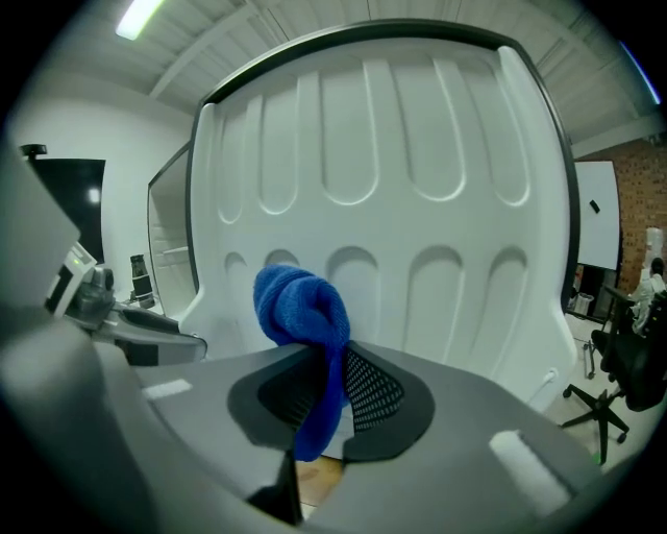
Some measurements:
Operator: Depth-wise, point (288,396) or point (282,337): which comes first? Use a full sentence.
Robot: Measured from the camera, the closer of point (288,396) and point (282,337) is point (288,396).
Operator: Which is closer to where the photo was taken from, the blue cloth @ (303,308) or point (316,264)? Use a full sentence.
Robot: Weighing the blue cloth @ (303,308) against point (316,264) for camera distance, the nearer is the blue cloth @ (303,308).
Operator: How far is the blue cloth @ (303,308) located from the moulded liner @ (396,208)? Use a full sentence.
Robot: A straight line from the blue cloth @ (303,308) to the moulded liner @ (396,208) would be 0.088 meters long.
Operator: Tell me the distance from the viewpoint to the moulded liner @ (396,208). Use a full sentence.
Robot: As far as I can tell, the moulded liner @ (396,208) is 0.097 meters from the camera.
